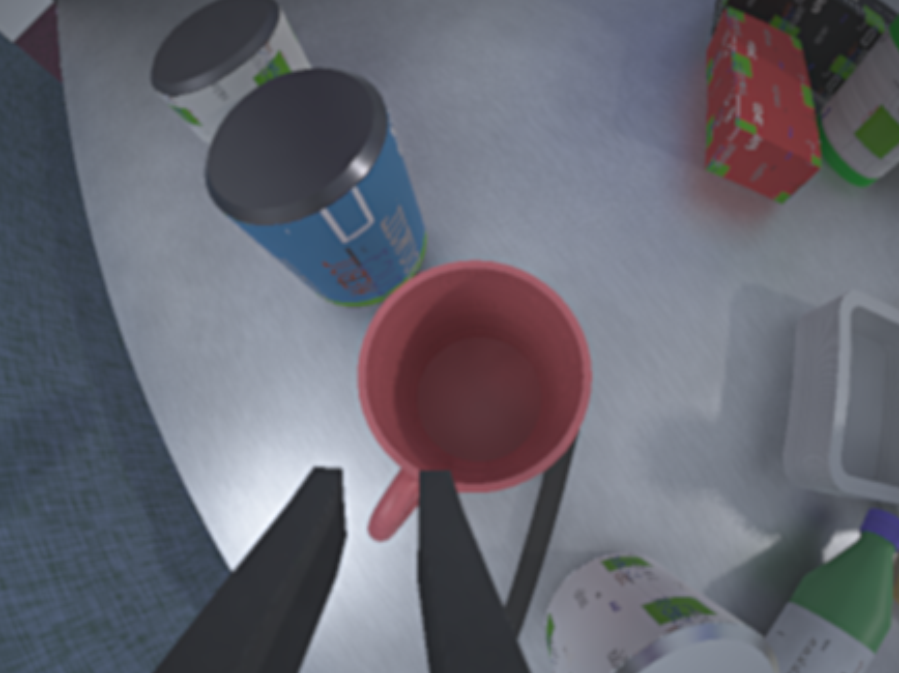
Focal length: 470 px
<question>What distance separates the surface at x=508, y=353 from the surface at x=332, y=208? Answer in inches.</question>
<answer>4.7 inches</answer>
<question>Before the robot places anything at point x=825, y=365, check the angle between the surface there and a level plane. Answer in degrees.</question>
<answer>90 degrees</answer>
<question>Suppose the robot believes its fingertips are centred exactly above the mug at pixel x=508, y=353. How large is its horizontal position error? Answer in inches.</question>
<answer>1.7 inches</answer>
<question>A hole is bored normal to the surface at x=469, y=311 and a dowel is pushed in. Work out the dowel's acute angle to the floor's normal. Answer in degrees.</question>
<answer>87 degrees</answer>
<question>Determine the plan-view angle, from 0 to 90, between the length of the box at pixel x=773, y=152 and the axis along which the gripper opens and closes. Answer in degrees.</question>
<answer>73 degrees</answer>
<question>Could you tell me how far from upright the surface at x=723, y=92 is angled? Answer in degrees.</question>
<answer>1 degree</answer>
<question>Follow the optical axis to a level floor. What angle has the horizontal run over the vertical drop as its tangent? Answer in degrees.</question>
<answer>14 degrees</answer>
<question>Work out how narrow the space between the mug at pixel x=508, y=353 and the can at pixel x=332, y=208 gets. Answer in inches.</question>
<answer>1.3 inches</answer>
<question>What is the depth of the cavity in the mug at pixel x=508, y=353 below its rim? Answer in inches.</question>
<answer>3.4 inches</answer>
